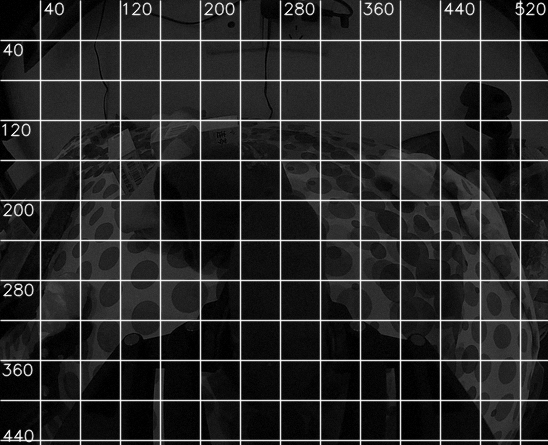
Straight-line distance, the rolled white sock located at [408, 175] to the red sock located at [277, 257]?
15.3 cm
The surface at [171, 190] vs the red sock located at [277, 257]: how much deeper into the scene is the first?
2.3 cm
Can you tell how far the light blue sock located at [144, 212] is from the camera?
12.3 cm
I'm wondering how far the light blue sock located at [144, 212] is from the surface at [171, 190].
3.3 cm
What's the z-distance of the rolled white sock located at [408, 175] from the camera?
15.8 cm
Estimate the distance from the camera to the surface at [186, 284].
13.1 cm
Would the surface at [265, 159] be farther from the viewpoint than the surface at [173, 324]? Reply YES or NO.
YES
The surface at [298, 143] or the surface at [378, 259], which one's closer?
the surface at [378, 259]
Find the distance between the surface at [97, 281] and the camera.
12.6 cm
